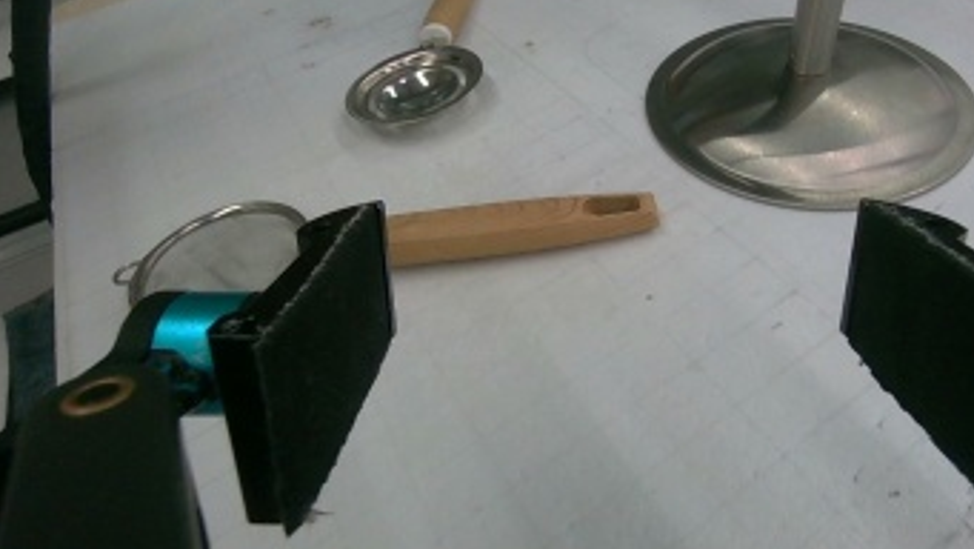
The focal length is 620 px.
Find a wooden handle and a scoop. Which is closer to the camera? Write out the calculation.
Wooden handle: pixel (515, 227), depth ≈ 23.7 cm
Scoop: pixel (418, 81), depth ≈ 33.0 cm
Comparison: 23.7 < 33.0
Closer to the camera: wooden handle
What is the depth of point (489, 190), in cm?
27.9
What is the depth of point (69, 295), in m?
0.267
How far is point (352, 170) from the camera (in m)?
0.302
